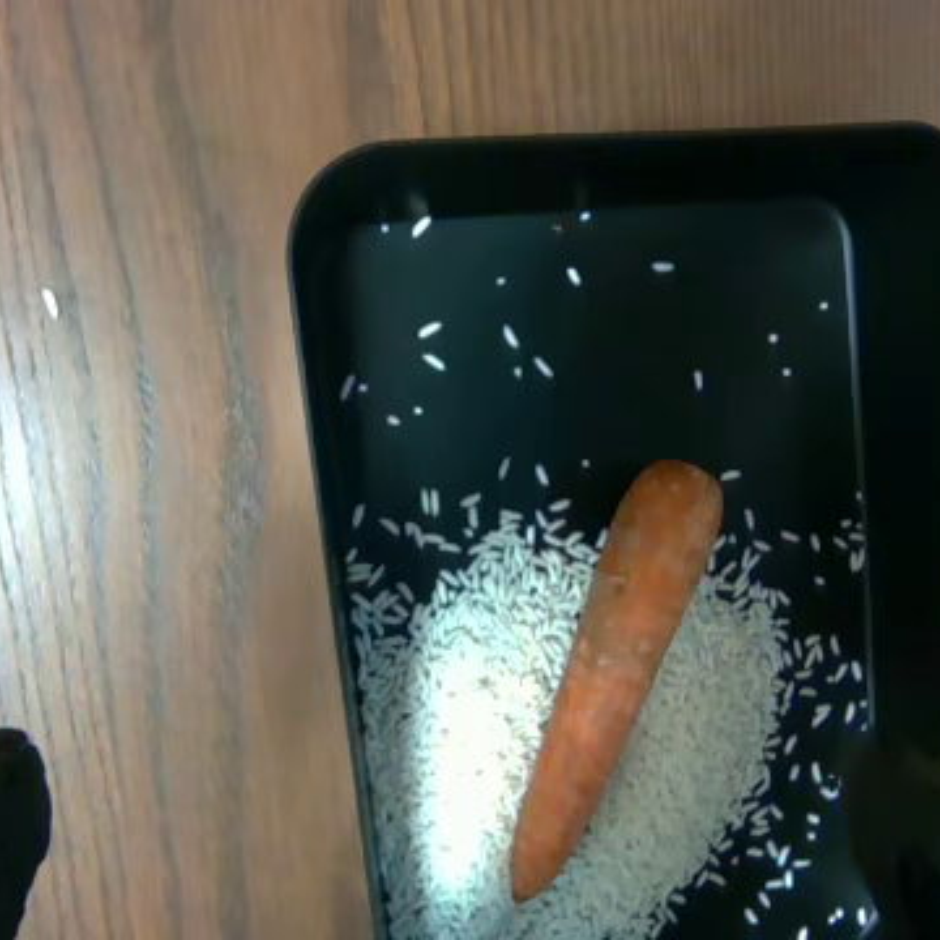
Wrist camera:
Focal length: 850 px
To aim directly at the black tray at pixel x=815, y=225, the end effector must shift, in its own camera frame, up.
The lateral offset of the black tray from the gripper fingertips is 4.6in right.
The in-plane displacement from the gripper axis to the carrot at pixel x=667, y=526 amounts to 2.4in right and 1.5in down.
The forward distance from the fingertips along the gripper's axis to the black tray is 7.6in.
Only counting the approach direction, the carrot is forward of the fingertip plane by 4.8in.
